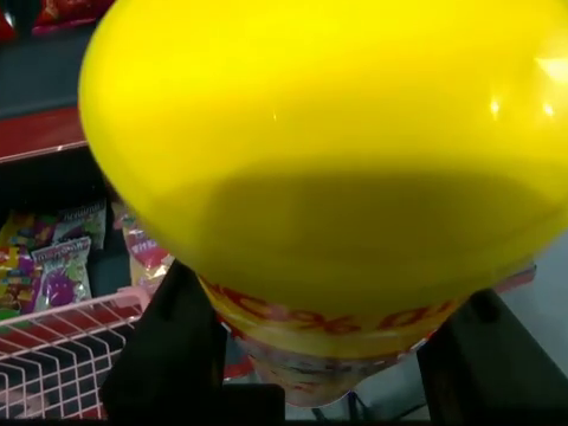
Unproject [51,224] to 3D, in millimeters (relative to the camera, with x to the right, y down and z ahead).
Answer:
(-481, 23, 805)

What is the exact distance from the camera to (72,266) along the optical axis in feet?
2.340

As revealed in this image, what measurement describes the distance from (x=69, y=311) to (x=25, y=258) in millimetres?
361

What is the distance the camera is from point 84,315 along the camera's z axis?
482 mm

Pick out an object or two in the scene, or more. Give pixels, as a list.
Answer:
- chip can (320, 337)

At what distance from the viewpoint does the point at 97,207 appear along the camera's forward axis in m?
0.823

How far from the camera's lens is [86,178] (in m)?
0.825

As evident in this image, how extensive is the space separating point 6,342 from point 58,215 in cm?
38.1

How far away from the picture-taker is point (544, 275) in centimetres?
128.9

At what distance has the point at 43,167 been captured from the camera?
77.0 centimetres

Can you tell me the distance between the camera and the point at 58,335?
0.511 metres

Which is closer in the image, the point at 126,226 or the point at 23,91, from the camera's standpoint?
the point at 23,91

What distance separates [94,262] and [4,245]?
0.639 feet

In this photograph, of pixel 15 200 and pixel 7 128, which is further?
pixel 15 200

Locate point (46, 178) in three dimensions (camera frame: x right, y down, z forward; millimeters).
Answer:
(-484, -71, 793)

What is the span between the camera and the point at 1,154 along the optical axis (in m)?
0.397

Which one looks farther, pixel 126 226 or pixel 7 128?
pixel 126 226
